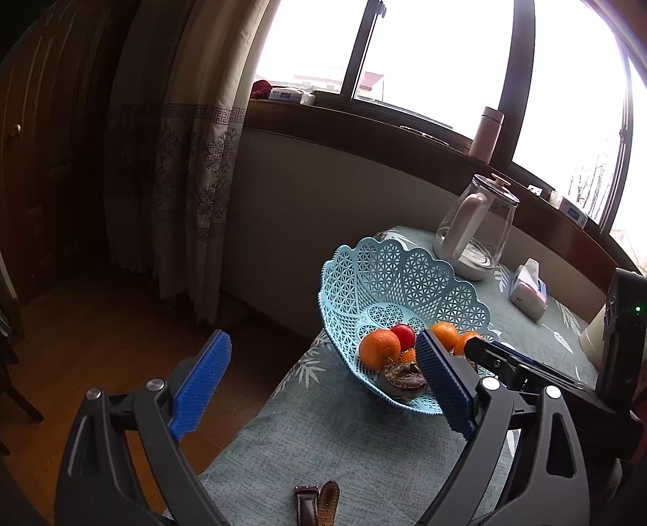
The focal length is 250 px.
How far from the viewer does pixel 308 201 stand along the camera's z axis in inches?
30.40

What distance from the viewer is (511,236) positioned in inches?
21.75

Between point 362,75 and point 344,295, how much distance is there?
79.6 centimetres

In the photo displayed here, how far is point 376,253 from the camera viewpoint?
304 millimetres

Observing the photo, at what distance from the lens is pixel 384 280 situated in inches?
12.22

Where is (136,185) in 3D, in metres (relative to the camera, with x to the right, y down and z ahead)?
(-0.855, -0.367, 0.876)

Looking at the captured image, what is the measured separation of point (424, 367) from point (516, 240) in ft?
2.267

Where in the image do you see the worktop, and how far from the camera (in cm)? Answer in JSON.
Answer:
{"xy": [324, 445], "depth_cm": 15.2}

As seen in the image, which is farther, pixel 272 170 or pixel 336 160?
pixel 272 170

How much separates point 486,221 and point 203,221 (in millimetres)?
818

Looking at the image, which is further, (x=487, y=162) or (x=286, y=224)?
(x=286, y=224)

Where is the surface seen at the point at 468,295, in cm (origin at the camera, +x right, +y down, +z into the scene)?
(19.1, 4.0, 28.1)

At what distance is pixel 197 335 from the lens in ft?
3.231

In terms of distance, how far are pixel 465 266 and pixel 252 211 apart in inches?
28.54

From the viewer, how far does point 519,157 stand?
568mm

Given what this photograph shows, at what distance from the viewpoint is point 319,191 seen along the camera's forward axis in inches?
29.28

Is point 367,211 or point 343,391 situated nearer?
point 343,391

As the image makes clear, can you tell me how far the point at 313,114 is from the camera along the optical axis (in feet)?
2.134
